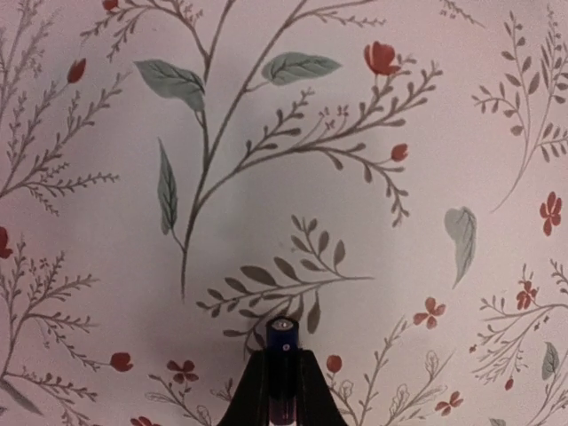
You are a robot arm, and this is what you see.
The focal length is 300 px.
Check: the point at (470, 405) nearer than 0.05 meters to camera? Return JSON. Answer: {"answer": false}
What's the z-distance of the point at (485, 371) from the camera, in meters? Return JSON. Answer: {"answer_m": 0.100}
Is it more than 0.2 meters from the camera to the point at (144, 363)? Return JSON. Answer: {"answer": false}
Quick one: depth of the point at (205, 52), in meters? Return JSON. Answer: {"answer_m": 0.084}
